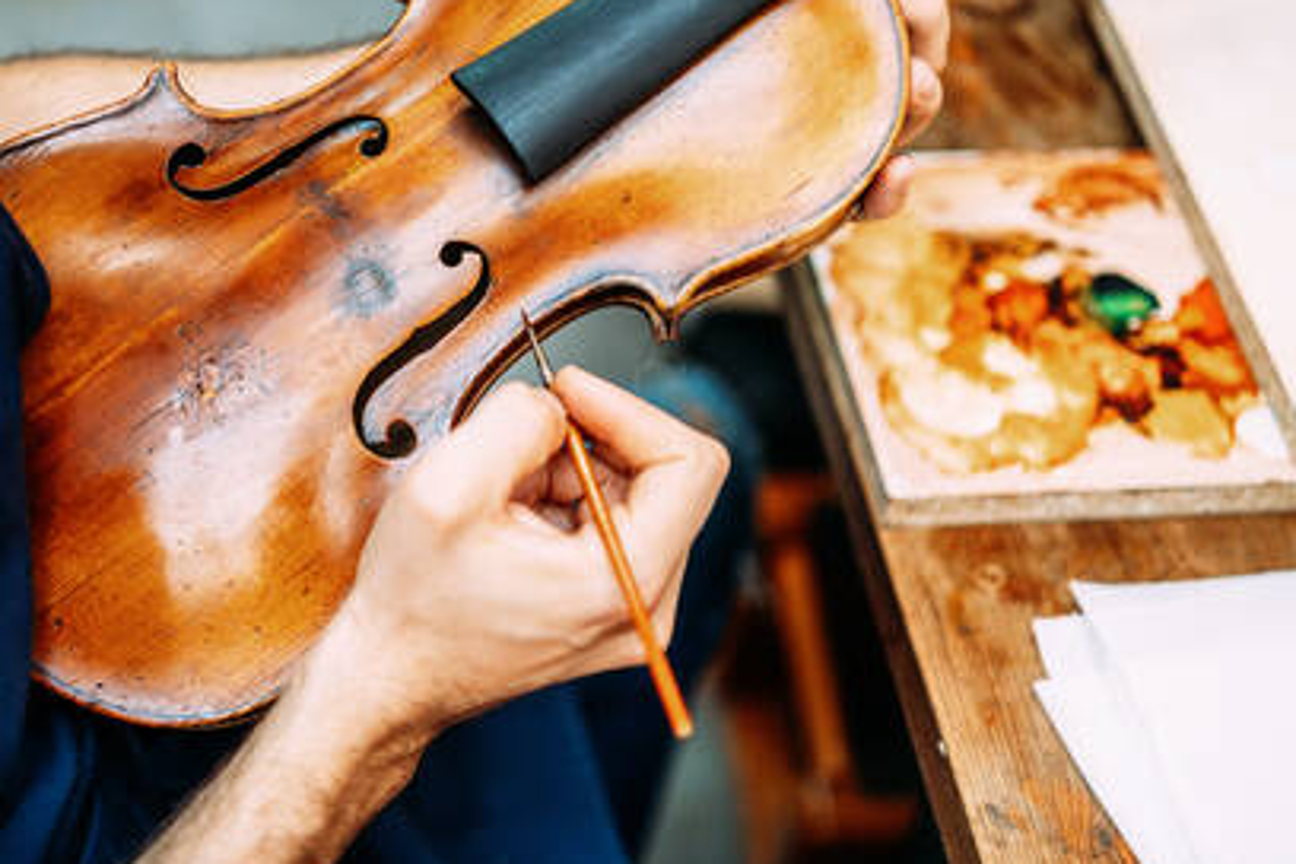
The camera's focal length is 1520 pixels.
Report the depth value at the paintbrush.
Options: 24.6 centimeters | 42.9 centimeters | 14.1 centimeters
42.9 centimeters
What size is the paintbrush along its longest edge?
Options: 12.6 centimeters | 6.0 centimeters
12.6 centimeters
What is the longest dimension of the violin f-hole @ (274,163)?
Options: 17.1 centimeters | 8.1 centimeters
8.1 centimeters
